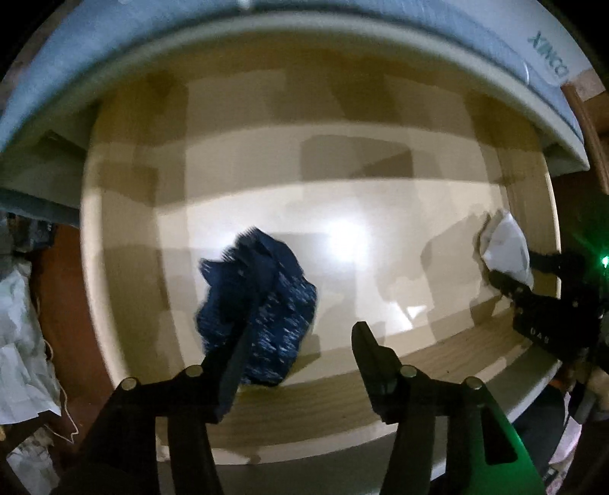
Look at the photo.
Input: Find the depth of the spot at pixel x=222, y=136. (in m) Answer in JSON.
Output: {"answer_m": 0.164}
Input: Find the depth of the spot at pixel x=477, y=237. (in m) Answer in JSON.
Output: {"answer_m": 0.197}
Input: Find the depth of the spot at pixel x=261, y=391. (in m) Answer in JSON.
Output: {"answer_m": 0.167}
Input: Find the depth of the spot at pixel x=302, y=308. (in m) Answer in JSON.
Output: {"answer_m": 0.155}
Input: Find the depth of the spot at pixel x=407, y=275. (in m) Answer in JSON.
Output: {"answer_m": 0.185}
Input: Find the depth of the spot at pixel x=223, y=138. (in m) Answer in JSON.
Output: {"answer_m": 0.164}
